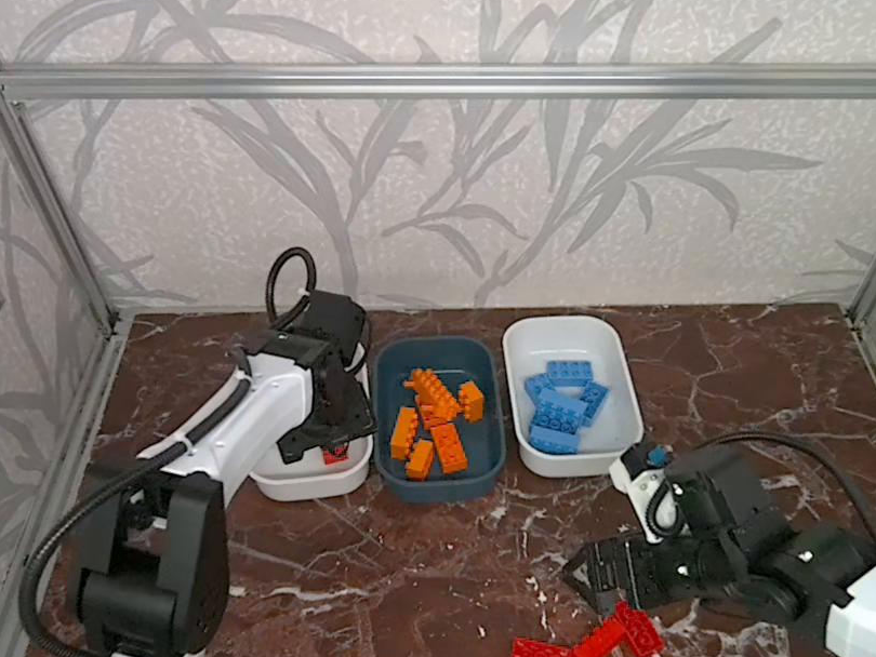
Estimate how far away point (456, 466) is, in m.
1.042
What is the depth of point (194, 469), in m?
0.550
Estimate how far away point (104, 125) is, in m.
1.024
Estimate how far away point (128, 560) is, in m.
0.548
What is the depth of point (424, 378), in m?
1.102
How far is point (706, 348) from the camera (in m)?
1.190
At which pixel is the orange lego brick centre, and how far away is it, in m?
(417, 468), 1.025 m
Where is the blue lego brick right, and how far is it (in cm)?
(538, 387), 110.9 cm
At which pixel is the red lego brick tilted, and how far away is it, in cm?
(592, 652), 87.4 cm
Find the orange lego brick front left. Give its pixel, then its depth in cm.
(451, 450), 104.4 cm
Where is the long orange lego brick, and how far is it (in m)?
(430, 393), 1.084 m
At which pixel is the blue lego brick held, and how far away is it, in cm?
(561, 374), 113.1 cm
